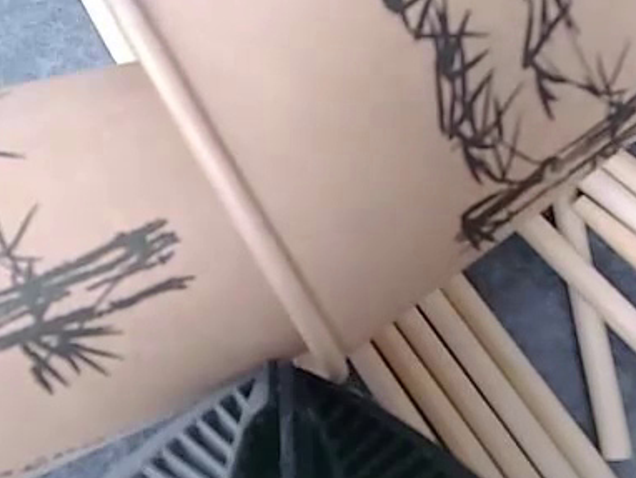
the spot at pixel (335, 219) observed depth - 0.10m
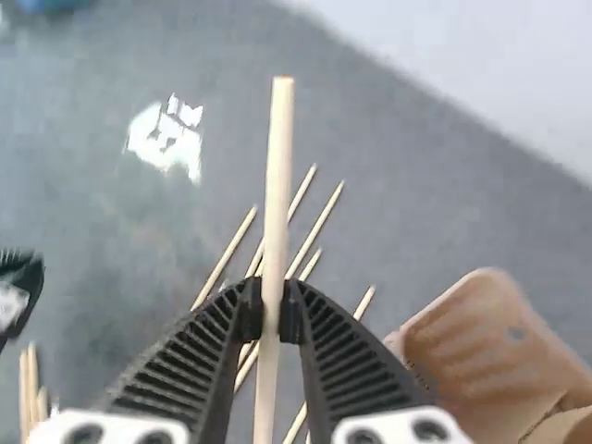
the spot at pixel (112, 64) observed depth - 0.45m
